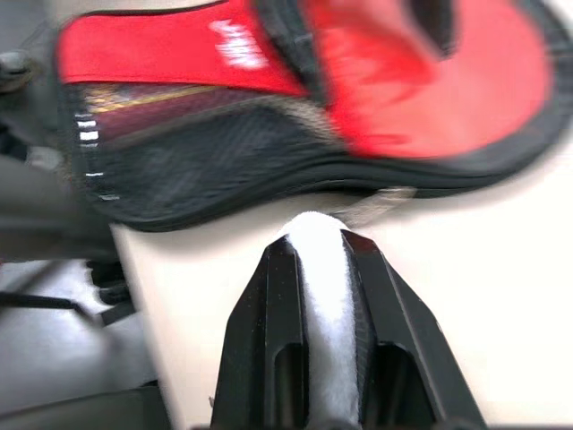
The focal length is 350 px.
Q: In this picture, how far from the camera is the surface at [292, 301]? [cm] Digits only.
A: 6.6
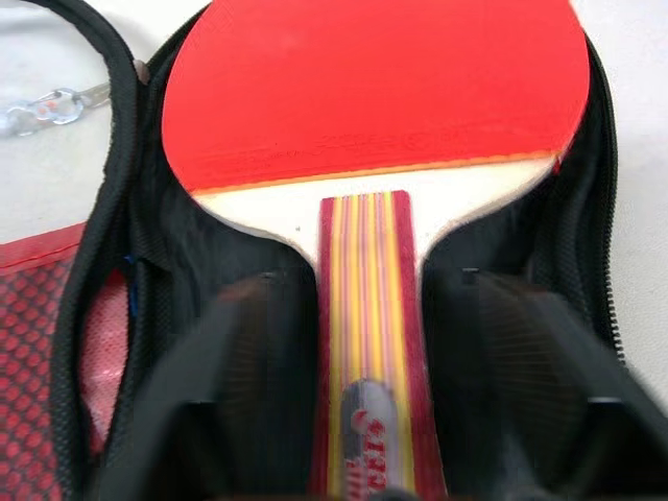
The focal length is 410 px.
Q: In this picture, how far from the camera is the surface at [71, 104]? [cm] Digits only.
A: 17.7
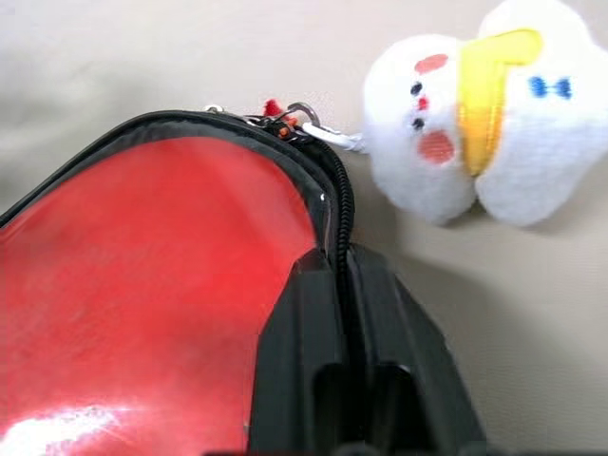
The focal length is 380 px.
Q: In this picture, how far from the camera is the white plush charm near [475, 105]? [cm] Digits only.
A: 8.6
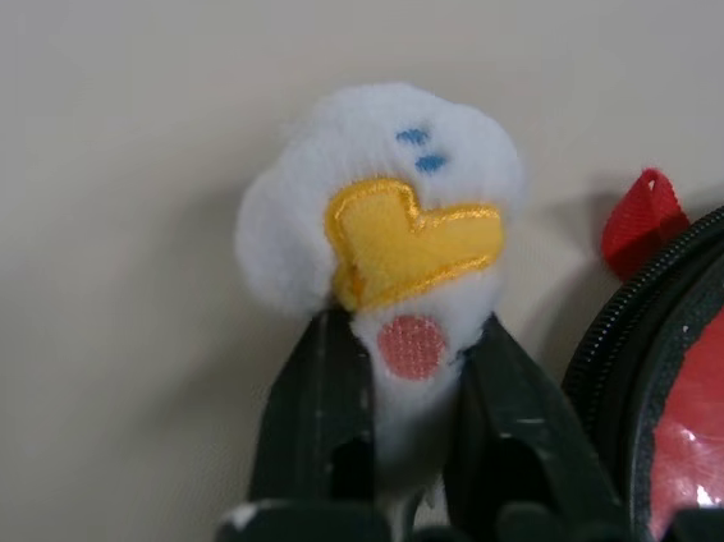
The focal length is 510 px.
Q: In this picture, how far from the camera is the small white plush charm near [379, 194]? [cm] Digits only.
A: 7.4
